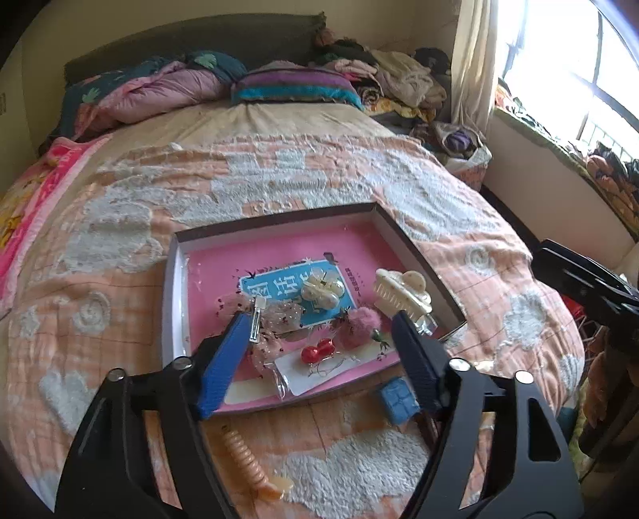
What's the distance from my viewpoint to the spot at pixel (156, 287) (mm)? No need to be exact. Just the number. 257
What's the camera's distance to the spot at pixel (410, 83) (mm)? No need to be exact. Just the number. 1267
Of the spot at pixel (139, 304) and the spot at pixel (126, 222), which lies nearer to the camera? spot at pixel (139, 304)
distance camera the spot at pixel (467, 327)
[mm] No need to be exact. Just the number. 266
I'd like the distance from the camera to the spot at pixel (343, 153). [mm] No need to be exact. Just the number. 580
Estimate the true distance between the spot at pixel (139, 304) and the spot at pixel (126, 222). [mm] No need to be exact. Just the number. 183
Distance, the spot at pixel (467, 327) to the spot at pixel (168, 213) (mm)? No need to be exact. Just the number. 480
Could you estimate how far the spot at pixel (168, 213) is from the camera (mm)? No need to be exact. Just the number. 351
